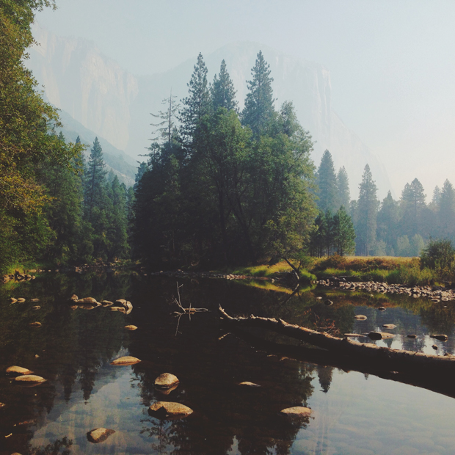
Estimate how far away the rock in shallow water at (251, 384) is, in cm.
603.7
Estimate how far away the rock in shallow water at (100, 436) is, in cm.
437.3
